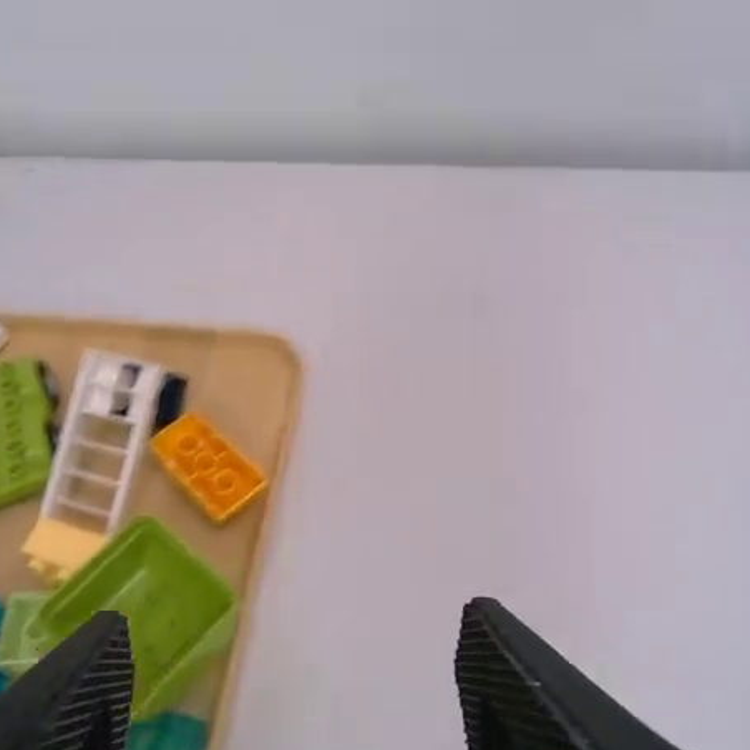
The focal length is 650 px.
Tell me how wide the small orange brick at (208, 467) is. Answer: Roughly 3.4 centimetres.
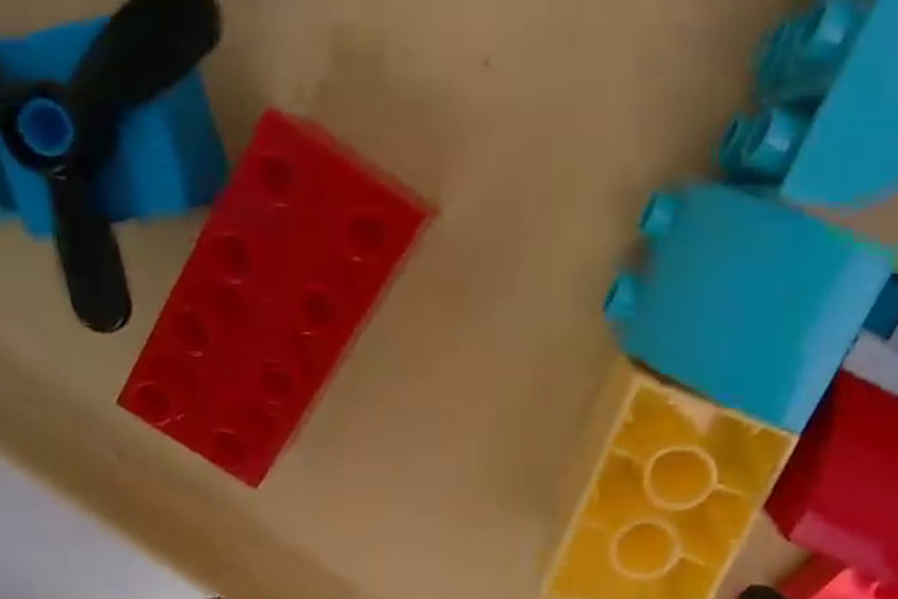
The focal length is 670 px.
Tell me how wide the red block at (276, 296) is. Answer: Roughly 3.2 centimetres.
